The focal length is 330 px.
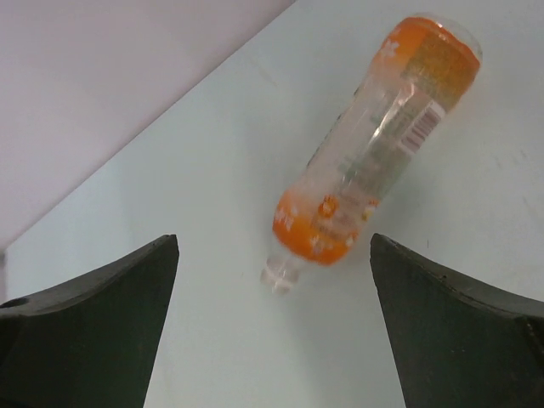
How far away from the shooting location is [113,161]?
489mm

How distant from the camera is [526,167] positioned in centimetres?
21.4

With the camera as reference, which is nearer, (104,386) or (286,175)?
(104,386)

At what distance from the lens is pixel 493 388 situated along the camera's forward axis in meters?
0.069

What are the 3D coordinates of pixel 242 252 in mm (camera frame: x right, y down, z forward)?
(-33, 46, 335)

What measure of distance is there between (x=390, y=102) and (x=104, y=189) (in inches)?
17.26

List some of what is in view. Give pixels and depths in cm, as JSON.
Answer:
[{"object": "orange bottle", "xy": [374, 162], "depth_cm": 21.9}]

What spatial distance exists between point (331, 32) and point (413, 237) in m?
0.201

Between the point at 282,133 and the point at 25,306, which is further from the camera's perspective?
the point at 282,133

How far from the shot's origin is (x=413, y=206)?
9.85 inches

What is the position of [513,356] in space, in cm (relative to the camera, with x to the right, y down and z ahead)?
(4.4, 2.8, 6.0)

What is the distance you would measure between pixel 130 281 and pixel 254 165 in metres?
0.248

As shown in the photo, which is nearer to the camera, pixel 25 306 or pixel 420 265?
pixel 25 306

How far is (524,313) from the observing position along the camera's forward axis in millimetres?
66

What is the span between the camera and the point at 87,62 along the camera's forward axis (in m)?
0.328

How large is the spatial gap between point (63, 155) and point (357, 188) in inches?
16.45

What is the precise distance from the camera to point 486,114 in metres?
0.230

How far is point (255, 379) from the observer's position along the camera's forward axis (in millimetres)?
308
